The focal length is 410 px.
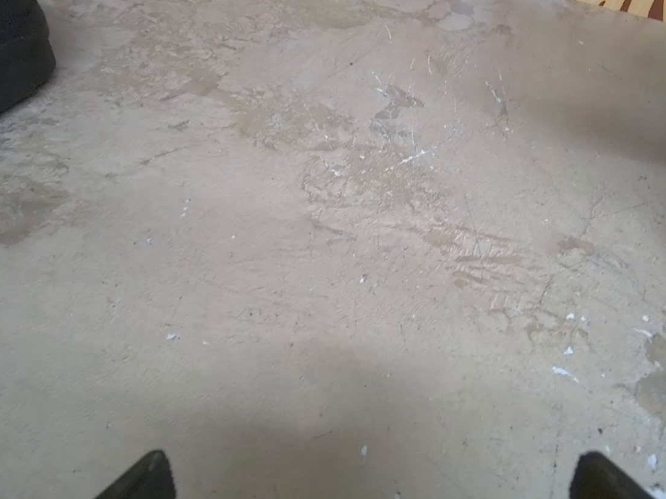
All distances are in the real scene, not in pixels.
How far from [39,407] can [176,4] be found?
299 mm

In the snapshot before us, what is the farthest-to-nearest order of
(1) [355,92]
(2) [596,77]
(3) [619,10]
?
(3) [619,10] > (2) [596,77] > (1) [355,92]

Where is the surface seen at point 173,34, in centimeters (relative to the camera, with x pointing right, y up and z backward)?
(-11.8, 15.1, -32.0)

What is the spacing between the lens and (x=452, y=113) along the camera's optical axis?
29.8 centimetres

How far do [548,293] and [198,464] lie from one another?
186 millimetres

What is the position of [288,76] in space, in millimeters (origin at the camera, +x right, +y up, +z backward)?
(-31, 119, -304)

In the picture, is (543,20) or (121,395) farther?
(543,20)

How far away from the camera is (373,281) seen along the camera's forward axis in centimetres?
21.3

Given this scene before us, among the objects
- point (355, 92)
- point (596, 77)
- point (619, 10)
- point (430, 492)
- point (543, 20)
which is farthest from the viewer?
point (619, 10)

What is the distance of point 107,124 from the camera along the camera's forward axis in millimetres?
260

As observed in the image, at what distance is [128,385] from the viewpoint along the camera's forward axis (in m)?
0.177

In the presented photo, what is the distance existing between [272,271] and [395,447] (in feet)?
0.319

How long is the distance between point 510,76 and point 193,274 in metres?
0.295

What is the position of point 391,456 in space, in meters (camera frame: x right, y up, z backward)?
(0.025, -0.080, -0.167)

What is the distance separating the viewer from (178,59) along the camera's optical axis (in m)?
0.303

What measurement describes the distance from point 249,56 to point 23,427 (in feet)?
0.829

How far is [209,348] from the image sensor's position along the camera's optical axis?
0.188 meters

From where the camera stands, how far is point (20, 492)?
0.510 feet

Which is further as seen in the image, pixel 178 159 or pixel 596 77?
pixel 596 77

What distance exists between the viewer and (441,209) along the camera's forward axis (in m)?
0.244

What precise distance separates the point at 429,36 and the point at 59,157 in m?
0.296

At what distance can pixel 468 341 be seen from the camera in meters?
0.197
